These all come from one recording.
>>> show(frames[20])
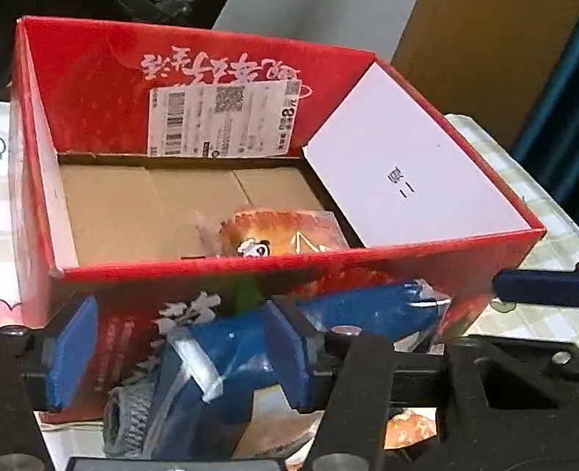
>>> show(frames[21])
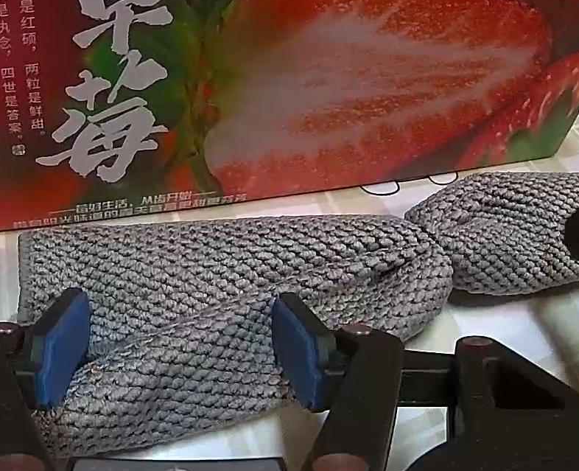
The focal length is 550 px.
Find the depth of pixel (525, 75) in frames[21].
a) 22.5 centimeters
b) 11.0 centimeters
a)
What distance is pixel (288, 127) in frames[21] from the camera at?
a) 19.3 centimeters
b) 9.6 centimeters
a)
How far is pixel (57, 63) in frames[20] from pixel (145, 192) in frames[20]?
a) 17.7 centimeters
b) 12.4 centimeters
b)
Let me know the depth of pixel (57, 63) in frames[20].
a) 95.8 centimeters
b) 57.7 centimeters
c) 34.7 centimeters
c)
